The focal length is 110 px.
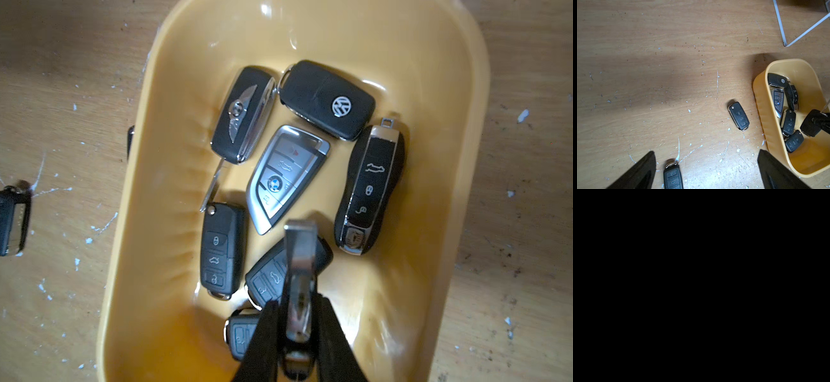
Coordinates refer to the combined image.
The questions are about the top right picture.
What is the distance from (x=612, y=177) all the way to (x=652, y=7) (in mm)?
375

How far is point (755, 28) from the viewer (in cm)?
35.1

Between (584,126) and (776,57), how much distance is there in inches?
20.35

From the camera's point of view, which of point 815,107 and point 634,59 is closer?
point 634,59

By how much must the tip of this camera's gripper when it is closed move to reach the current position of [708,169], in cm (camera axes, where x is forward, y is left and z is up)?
(14.2, -0.8, -10.7)

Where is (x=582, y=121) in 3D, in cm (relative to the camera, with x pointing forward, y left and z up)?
(20.8, 23.2, -4.9)

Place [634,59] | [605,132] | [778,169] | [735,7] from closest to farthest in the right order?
[778,169] → [605,132] → [634,59] → [735,7]

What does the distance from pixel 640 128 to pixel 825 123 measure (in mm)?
394

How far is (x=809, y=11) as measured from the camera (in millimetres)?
432

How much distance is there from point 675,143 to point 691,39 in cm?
25.2

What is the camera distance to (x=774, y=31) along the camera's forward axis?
36.7 centimetres

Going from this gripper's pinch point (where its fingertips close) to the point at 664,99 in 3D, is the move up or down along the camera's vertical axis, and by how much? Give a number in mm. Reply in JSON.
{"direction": "up", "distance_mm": 41}

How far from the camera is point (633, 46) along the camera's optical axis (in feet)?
0.842

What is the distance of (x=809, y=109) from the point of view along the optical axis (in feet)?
0.952

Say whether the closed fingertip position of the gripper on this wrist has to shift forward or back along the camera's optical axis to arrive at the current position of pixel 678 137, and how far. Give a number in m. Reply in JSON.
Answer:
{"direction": "forward", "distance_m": 0.142}

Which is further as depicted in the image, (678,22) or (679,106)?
(678,22)

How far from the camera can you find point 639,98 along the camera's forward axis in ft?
0.775

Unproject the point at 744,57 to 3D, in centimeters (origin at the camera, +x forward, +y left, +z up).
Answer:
(31.9, -12.5, 10.6)

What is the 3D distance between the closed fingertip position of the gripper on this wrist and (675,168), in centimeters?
15.8

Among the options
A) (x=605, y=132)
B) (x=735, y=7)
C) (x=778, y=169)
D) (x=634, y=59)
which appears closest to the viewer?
(x=778, y=169)

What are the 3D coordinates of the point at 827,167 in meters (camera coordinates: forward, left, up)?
(0.233, -0.283, -0.156)

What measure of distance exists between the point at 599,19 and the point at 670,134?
300 mm

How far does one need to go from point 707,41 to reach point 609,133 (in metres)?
0.304

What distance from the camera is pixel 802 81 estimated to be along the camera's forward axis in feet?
0.977

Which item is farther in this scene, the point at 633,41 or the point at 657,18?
the point at 657,18

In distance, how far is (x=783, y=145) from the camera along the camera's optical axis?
0.707 feet

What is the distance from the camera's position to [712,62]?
292mm
